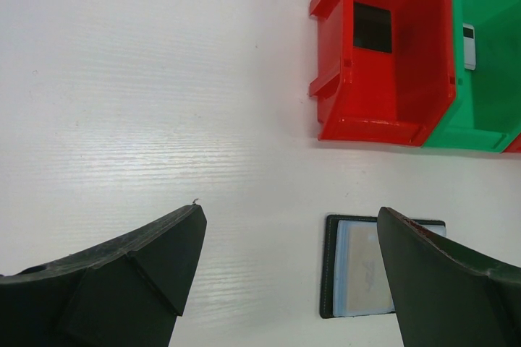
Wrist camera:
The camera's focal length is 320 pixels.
1. Determine whether the green tray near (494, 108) is positioned to the right of the gripper in the frame.
yes
2. How far must the jaws travel forward to reach the level of the green tray?
22.6 cm
